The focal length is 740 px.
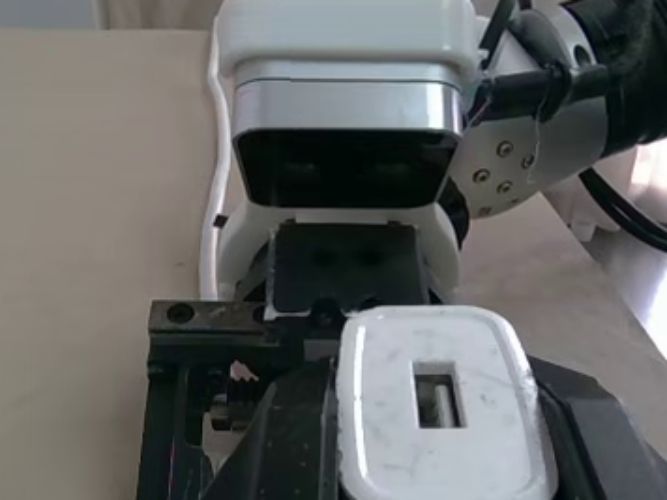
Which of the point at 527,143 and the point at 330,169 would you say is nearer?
the point at 330,169

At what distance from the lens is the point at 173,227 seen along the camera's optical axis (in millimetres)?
337

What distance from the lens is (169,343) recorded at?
0.167m

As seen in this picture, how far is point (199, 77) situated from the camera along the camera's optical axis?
53.6cm

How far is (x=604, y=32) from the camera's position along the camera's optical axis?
250 millimetres

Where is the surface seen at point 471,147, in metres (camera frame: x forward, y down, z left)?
(0.238, -0.032, -0.044)

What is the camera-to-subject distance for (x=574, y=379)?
3.28 inches

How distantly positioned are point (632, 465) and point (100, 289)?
10.03 inches

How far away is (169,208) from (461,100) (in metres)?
0.239

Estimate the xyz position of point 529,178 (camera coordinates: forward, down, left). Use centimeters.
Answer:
(25.6, -2.4, -6.7)

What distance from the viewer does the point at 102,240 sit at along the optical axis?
325 mm

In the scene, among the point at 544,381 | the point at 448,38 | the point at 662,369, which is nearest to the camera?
the point at 544,381

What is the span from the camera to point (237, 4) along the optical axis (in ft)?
0.444

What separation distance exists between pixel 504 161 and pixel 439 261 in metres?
0.076

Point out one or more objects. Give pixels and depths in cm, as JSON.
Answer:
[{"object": "white charger", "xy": [441, 474], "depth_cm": 7.0}]

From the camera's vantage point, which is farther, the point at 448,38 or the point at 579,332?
the point at 579,332

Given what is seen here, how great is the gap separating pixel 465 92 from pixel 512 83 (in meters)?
0.014

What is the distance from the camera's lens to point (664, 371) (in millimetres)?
240
